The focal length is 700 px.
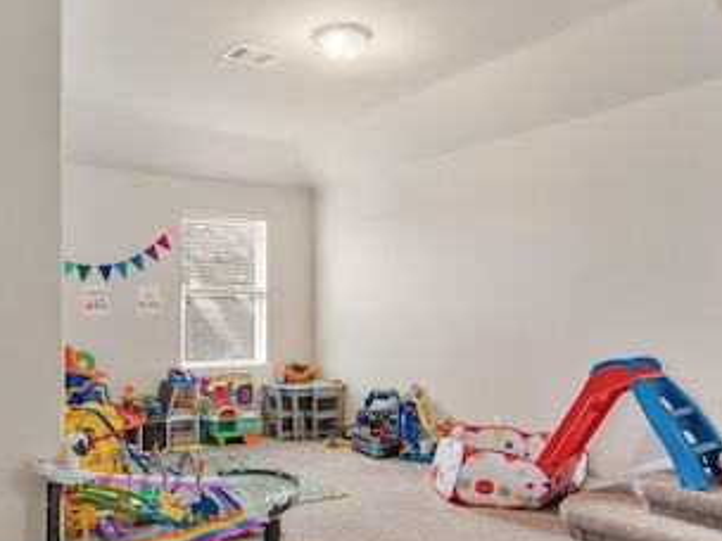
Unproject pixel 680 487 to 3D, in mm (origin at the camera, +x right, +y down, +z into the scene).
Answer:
(1560, 1075, 3462)

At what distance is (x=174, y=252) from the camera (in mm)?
6218

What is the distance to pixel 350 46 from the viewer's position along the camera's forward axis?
401 centimetres

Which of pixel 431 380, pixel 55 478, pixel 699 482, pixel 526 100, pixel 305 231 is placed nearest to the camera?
pixel 55 478

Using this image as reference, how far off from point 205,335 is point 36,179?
3.55 metres

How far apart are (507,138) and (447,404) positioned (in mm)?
2073

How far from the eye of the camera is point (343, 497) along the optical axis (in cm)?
429

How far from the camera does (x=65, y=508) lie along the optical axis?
3117mm

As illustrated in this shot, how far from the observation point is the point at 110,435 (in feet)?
11.4

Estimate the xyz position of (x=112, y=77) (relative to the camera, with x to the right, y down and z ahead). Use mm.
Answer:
(-1665, -1281, 4654)

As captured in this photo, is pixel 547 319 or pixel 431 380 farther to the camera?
pixel 431 380

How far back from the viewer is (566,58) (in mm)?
4294

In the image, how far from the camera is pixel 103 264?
5802 mm

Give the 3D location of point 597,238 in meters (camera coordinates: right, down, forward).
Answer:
(1.48, -0.19, 4.53)

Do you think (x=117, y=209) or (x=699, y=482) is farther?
(x=117, y=209)

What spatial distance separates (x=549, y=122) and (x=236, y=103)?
7.46 ft

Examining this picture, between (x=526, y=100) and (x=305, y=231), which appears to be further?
(x=305, y=231)

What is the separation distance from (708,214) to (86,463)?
3.57 metres

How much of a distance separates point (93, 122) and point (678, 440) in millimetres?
4617

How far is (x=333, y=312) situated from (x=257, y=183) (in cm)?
144

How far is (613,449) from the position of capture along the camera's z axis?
14.2 feet

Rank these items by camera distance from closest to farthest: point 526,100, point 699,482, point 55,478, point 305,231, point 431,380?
point 55,478 → point 699,482 → point 526,100 → point 431,380 → point 305,231

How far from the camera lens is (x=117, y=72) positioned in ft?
15.0
